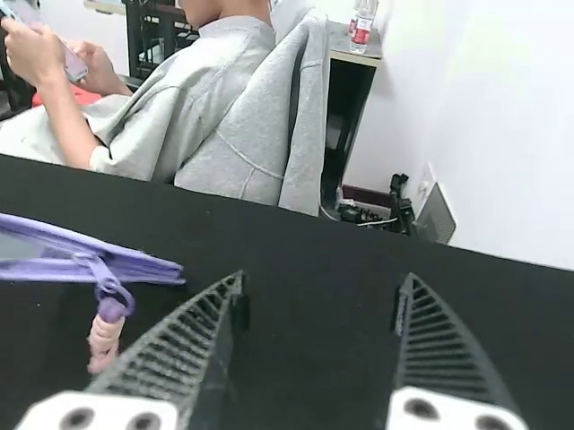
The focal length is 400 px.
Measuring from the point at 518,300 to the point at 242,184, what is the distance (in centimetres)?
40.6

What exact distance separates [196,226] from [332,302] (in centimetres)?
18.8

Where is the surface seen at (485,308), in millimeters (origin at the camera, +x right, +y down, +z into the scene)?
(212, 104, 453)

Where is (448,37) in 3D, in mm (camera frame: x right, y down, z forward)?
(624, -725, 1650)

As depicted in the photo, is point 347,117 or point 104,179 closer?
point 104,179

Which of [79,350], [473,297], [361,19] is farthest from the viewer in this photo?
[361,19]

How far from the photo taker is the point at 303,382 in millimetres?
346

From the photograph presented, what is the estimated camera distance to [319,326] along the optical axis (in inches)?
15.61

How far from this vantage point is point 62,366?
0.325 meters

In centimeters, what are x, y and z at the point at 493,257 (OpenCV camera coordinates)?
(26.1, 5.6, 53.4)

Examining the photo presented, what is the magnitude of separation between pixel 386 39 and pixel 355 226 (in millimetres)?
1477

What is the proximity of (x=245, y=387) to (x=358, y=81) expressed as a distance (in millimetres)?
1718

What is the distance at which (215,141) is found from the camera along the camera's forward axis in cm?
61.2

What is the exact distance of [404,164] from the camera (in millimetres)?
1992

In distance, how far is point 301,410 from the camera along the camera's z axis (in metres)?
0.325

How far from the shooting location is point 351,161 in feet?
6.895

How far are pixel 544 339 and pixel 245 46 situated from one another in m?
0.546

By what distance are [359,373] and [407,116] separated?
5.536 ft

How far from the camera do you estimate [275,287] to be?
0.430 m

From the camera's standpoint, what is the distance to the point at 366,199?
83.90 inches

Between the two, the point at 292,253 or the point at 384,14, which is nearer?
the point at 292,253

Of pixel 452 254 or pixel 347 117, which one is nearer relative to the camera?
pixel 452 254

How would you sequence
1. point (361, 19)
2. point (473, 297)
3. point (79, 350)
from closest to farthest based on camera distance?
1. point (79, 350)
2. point (473, 297)
3. point (361, 19)
